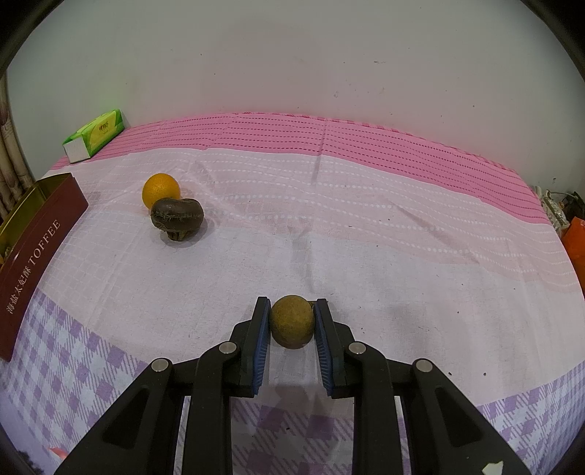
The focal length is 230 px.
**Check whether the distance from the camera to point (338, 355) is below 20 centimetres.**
yes

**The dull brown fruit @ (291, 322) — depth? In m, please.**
approx. 0.103 metres

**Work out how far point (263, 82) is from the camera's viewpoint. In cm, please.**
approx. 30.2 centimetres

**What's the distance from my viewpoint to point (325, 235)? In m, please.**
approx. 0.164 metres

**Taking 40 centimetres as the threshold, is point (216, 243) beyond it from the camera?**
no

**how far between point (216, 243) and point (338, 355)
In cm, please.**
approx. 11.7 centimetres

